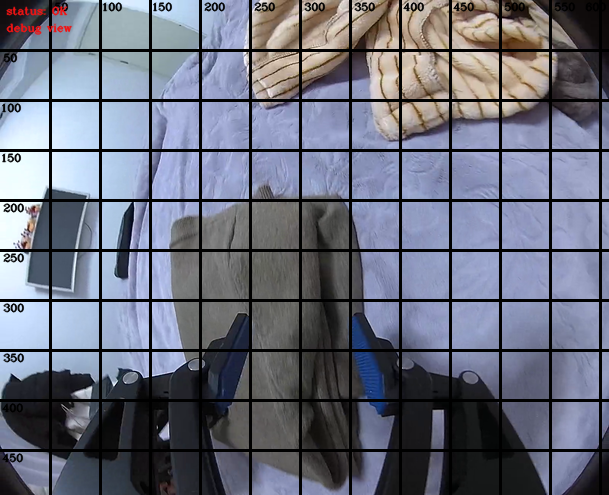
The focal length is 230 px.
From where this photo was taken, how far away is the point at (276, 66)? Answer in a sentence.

The distance between the lens and the point at (276, 66) is 8.6 inches.

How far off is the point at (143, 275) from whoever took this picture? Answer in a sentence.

The distance between the lens and the point at (143, 275) is 21.4 inches.

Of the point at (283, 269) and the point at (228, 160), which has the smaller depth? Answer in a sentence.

Comparing how far the point at (283, 269) and the point at (228, 160) are from the camera, the nearer is the point at (283, 269).

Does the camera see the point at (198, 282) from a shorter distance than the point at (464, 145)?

no

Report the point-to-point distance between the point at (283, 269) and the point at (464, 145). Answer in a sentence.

As the crow flies, the point at (283, 269) to the point at (464, 145) is 6.2 inches.

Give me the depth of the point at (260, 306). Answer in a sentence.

The point at (260, 306) lies at roughly 6.5 inches from the camera.

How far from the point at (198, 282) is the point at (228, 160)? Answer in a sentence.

The actual distance between the point at (228, 160) and the point at (198, 282) is close to 7.5 inches.

